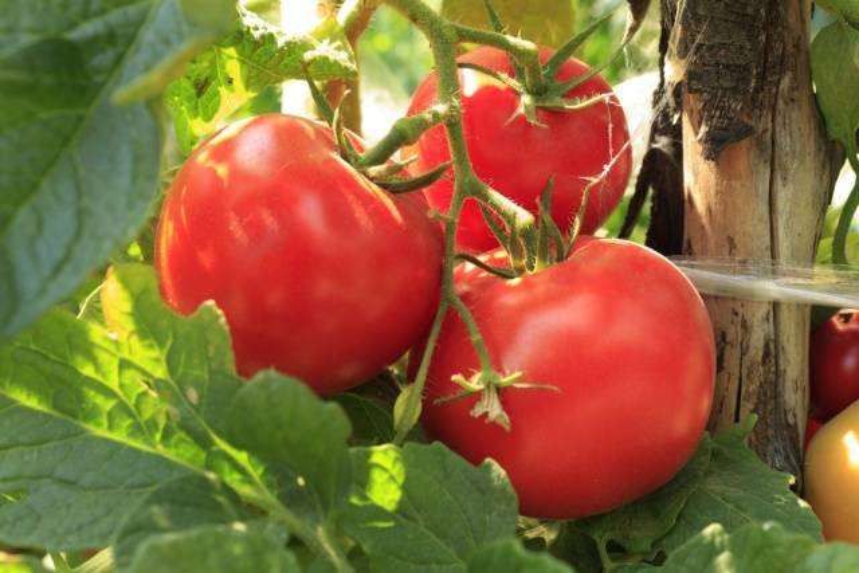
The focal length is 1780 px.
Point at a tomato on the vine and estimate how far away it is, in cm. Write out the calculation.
Pixel: (592, 371)
Edge pixels: (434, 438), (708, 317)
Size in the image = √((708 - 434)² + (438 - 317)²) = 300 px
Actual size ≈ 7.7 cm
Distance = focal length × actual size / size in the image = 1780 × 7.7 / 300 = 45.7 cm
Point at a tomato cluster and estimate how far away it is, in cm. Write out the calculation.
Pixel: (385, 274)
Edge pixels: (176, 177), (712, 395)
Size in the image = √((712 - 176)² + (395 - 177)²) = 579 px
Actual size ≈ 14.8 cm
Distance = focal length × actual size / size in the image = 1780 × 14.8 / 579 = 45.5 cm
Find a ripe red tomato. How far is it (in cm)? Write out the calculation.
Pixel: (298, 254)
Edge pixels: (183, 168), (416, 337)
Size in the image = √((416 - 183)² + (337 - 168)²) = 288 px
Actual size ≈ 7.2 cm
Distance = focal length × actual size / size in the image = 1780 × 7.2 / 288 = 44.5 cm
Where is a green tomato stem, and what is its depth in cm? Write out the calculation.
Pixel: (403, 136)
Edge pixels: (356, 167), (446, 106)
Size in the image = √((446 - 356)² + (167 - 106)²) = 109 px
Actual size ≈ 2.7 cm
Distance = focal length × actual size / size in the image = 1780 × 2.7 / 109 = 44.1 cm
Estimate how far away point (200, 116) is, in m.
0.538
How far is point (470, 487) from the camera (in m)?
0.415
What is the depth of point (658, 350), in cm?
45.8
